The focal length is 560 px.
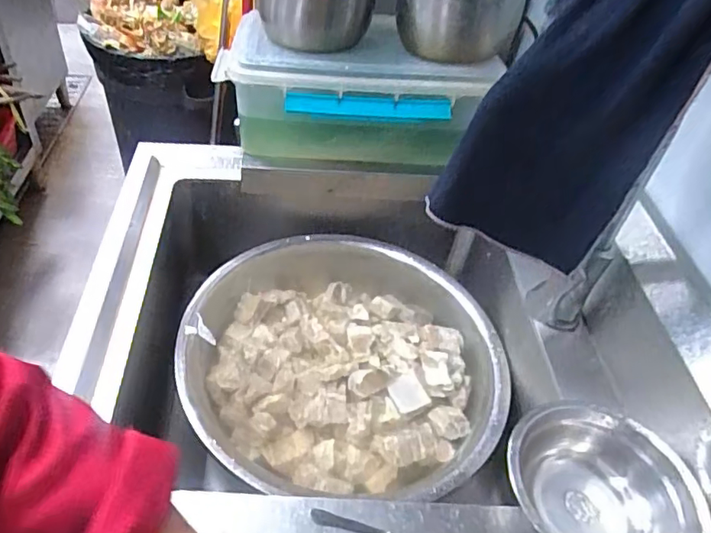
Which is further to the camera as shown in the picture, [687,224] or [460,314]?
[460,314]

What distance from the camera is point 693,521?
537 millimetres

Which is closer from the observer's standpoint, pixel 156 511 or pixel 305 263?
pixel 156 511

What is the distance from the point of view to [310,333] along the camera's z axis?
857mm

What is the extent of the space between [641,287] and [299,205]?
1.712 ft

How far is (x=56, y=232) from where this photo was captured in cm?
199.0

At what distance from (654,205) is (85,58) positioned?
256.8 cm

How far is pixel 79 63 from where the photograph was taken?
2483 millimetres

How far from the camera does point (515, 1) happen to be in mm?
850

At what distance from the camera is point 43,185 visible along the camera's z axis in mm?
1983

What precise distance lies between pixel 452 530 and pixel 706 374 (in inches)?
11.38

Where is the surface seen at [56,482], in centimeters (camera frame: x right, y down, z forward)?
(-16.3, 11.8, 28.6)

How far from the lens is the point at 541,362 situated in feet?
2.64

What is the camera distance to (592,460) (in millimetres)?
617

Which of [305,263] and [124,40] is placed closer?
[305,263]

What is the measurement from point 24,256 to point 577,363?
179.2cm

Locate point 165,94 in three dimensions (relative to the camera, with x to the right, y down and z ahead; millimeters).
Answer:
(-459, -415, 1278)

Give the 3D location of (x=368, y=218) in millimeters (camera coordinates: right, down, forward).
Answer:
(18, -85, 996)

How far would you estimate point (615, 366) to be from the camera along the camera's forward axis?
72.5cm

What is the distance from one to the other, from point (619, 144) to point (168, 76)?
1.10m

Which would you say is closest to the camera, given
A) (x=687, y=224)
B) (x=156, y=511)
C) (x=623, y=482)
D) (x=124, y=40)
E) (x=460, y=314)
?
(x=156, y=511)

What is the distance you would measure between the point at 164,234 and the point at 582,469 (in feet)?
2.47

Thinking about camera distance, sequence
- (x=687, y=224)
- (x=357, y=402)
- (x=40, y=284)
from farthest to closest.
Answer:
1. (x=40, y=284)
2. (x=357, y=402)
3. (x=687, y=224)
